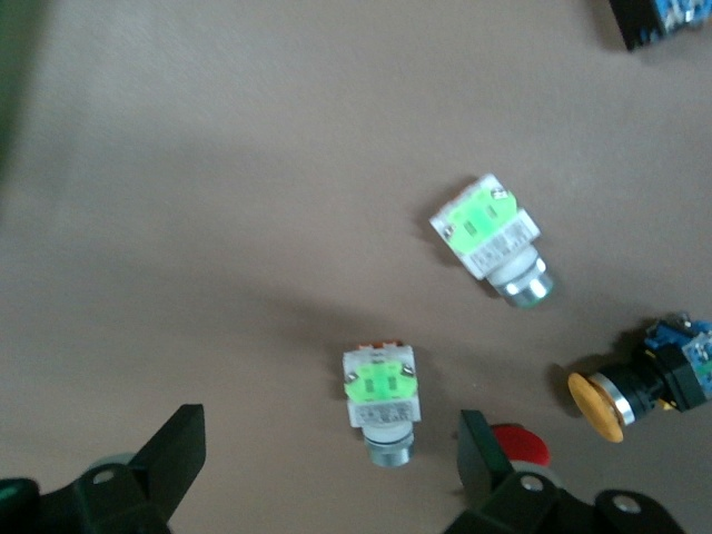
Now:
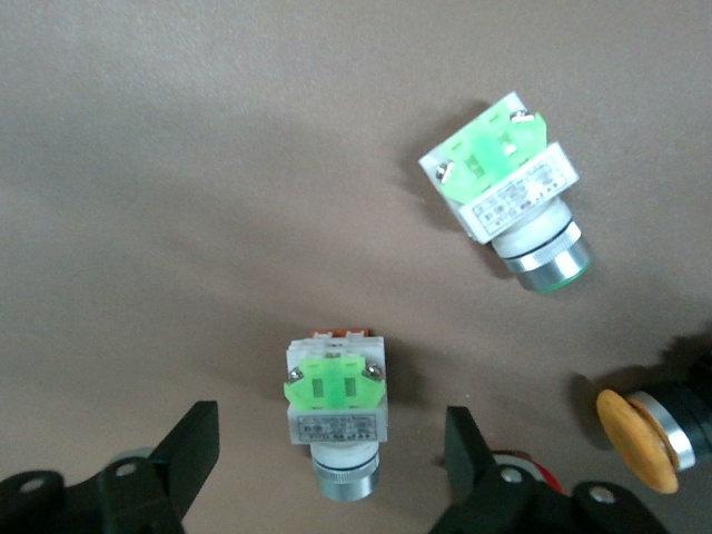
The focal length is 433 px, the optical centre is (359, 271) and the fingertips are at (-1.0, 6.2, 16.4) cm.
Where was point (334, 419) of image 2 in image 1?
[382, 407]
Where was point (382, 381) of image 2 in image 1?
[414, 377]
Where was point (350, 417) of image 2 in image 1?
[393, 405]
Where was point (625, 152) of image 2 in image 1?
[573, 205]
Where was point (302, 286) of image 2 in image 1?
[348, 312]
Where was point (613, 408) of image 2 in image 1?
[578, 386]
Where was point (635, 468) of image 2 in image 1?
[596, 428]
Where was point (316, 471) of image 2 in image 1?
[367, 445]
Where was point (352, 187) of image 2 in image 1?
[382, 239]
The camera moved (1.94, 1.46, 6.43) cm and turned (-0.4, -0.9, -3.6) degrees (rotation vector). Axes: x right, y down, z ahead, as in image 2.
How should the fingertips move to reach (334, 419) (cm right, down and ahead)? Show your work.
In image 1: (382, 407)
Lens distortion: small
With the camera's turn undone = (382, 407) rotated by (0.4, 0.9, 3.6) degrees = (380, 405)
Parallax in x = 380 − 334 = 46 px
Pixels from centre = 380 − 359 = 21 px
Depth = (focal length × move right − pixels from centre × move ahead) ÷ parallax = (433 × 1.94 − 21 × 6.43) ÷ 46 = (840.02 − 135.03) ÷ 46 = 704.99 ÷ 46 = 15.3 cm
Right of the camera = (x − centre x) × depth ÷ focal length = (334 − 359) × 15.3 ÷ 433 = -0.9 cm
Down from the camera = (y − centre y) × depth ÷ focal length = (419 − 271) × 15.3 ÷ 433 = 5.2 cm
From the fingertips = (right, down, depth) − fingertips = (-0.9, 5.2, 15.3) − (-1.0, 6.2, 16.4) = (0.1, -1.0, -1.1) cm
Between the fingers? maybe
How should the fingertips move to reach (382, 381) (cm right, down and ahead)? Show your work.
In image 1: (414, 377)
Lens distortion: small
With the camera's turn undone = (414, 377) rotated by (0.4, 0.9, 3.6) degrees = (414, 377)
Parallax in x = 414 − 382 = 32 px
Pixels from centre = 414 − 359 = 55 px
Depth = (focal length × move right − pixels from centre × move ahead) ÷ parallax = (433 × 1.94 − 55 × 6.43) ÷ 32 = (840.02 − 353.65) ÷ 32 = 486.37 ÷ 32 = 15.2 cm
Right of the camera = (x − centre x) × depth ÷ focal length = (382 − 359) × 15.2 ÷ 433 = 0.8 cm
Down from the camera = (y − centre y) × depth ÷ focal length = (381 − 271) × 15.2 ÷ 433 = 3.9 cm
From the fingertips = (right, down, depth) − fingertips = (0.8, 3.9, 15.2) − (-1.0, 6.2, 16.4) = (1.8, -2.3, -1.2) cm
Between the fingers? no
